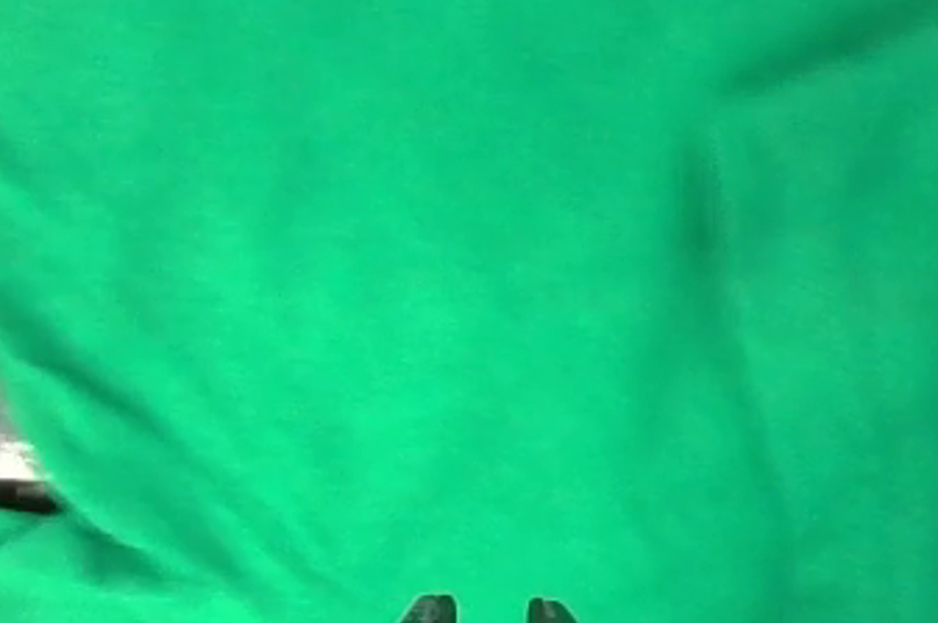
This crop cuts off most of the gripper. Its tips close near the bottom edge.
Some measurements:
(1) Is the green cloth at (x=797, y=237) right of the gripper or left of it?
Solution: right
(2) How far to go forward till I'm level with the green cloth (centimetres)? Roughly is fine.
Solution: around 7 centimeters
